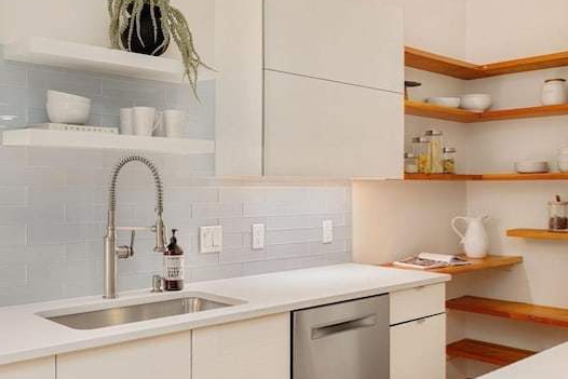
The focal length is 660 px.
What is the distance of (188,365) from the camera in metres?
2.04

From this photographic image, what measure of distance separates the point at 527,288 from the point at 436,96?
132cm

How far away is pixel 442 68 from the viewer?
3963mm

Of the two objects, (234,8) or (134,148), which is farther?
(234,8)

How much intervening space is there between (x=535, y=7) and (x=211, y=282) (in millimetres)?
2725

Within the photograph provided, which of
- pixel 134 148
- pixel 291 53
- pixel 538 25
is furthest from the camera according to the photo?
pixel 538 25

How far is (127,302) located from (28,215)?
47 centimetres

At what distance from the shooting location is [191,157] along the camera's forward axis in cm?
278

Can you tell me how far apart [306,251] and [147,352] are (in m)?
1.44

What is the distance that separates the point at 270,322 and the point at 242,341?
0.14 m

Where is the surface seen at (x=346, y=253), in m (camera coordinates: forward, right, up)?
(3.48, 0.33, -0.34)

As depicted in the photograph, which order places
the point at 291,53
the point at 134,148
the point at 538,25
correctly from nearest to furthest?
the point at 134,148 → the point at 291,53 → the point at 538,25

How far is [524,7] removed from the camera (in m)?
4.11

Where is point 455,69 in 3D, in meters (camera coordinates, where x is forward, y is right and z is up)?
(4.00, 1.04, 0.73)

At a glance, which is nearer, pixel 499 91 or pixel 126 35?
pixel 126 35

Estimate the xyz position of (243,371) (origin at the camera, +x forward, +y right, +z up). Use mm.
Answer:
(2210, -136, -614)

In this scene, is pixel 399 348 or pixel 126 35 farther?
pixel 399 348

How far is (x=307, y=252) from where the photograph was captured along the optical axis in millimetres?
3278

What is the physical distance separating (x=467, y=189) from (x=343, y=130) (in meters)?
1.70

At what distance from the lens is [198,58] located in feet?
8.08

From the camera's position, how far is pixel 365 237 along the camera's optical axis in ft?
11.8

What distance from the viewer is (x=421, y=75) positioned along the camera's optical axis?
399 cm

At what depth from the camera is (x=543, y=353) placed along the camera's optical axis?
170 cm
